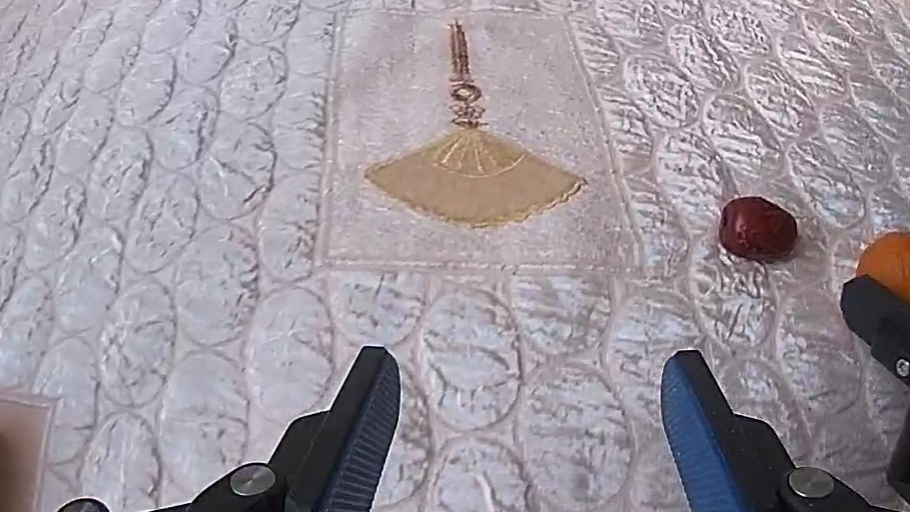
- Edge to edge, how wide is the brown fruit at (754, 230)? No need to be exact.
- 2 centimetres.
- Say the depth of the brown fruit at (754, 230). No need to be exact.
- 19 centimetres.
